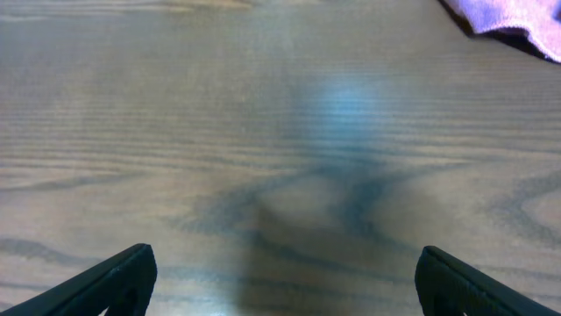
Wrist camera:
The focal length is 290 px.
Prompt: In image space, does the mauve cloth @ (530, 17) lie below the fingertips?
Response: no

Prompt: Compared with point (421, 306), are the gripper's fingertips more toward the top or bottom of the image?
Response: top

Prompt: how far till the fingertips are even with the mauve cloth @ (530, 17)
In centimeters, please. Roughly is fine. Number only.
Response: 21

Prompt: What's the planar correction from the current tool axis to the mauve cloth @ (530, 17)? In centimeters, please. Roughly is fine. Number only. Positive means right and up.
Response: [22, 7]

